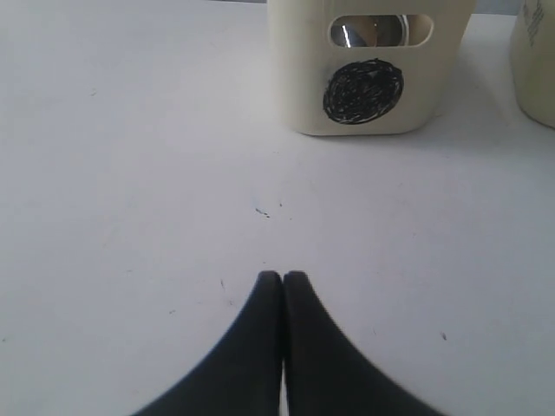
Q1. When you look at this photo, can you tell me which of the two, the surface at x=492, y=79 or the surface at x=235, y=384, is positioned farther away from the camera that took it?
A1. surface at x=492, y=79

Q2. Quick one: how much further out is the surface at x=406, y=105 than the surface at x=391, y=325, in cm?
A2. 11.0

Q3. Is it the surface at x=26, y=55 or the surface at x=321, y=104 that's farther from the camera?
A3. surface at x=26, y=55

